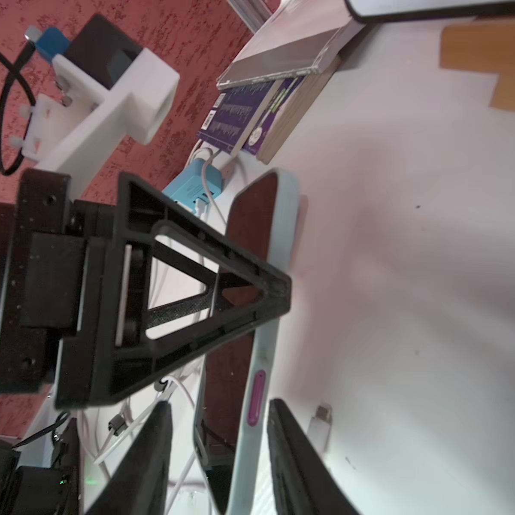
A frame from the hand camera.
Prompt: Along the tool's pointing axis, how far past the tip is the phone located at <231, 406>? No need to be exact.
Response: around 3 centimeters

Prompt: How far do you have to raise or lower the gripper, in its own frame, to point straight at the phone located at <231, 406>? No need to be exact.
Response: down: 3 centimeters

